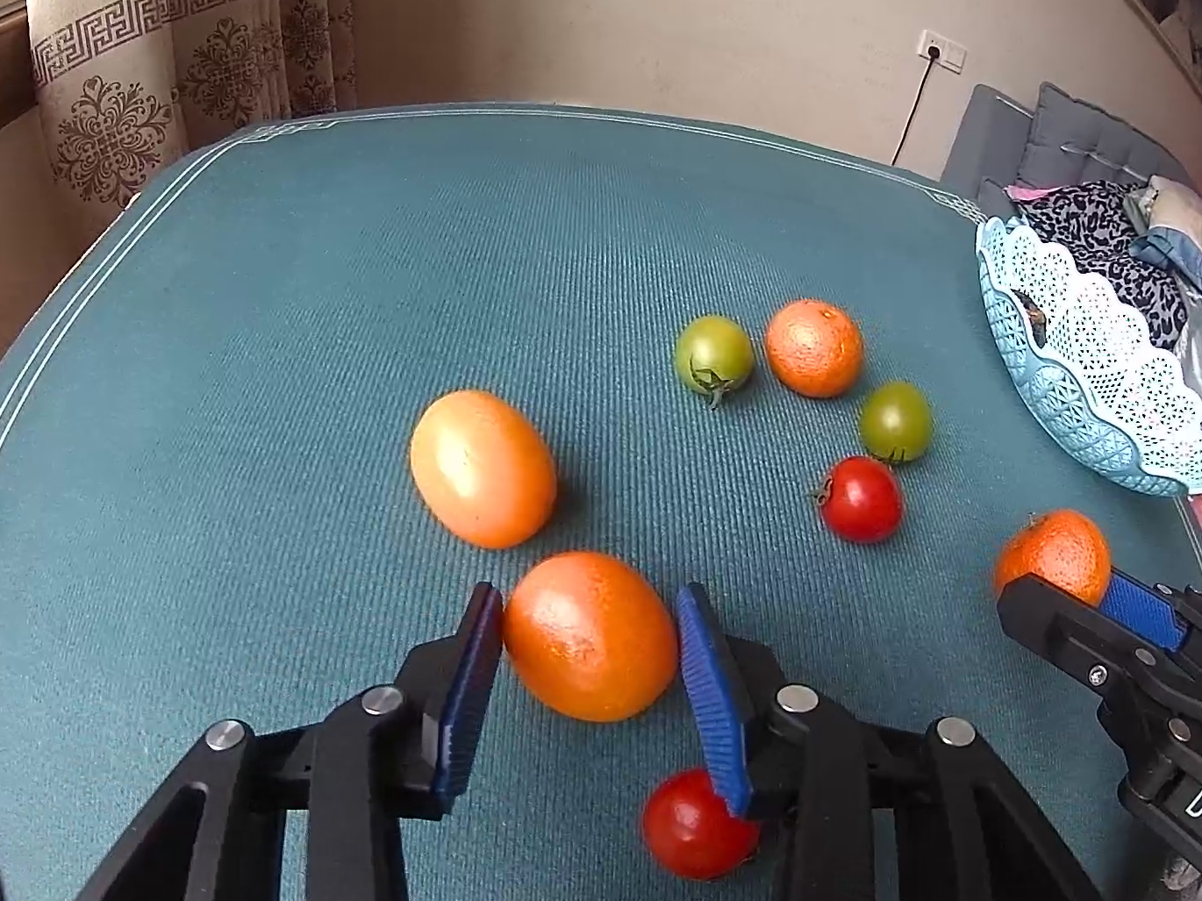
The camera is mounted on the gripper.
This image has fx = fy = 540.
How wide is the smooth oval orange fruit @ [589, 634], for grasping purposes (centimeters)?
4.2 centimeters
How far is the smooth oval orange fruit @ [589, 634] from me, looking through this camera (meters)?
0.110 meters
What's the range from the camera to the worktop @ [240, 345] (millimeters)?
184 millimeters
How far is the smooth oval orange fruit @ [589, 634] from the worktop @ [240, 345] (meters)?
0.181 meters
